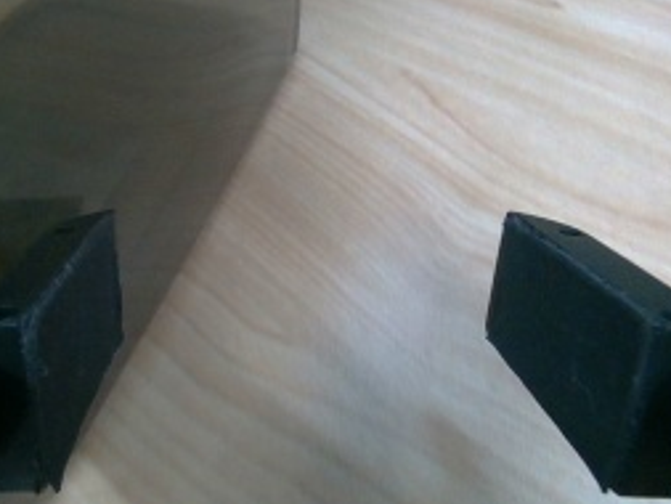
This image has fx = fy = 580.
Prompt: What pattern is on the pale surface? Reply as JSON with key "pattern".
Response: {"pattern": "wood grain"}

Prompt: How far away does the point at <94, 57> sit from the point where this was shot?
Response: The z-distance from the camera to the point at <94, 57> is 19.7cm.

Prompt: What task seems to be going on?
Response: The open gripper seems to be moving near a see-through, dark-tinted object, but the exact task isn't clear.

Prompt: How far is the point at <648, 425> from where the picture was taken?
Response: The picture puts the point at <648, 425> at a depth of 7.8cm.

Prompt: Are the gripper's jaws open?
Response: Yes, the jaws are apart with nothing held between them.

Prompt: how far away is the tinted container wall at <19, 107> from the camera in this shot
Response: The z-distance from the camera to the tinted container wall at <19, 107> is 18.5cm.

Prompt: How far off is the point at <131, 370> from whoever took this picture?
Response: The distance from the camera to the point at <131, 370> is 13.9cm.

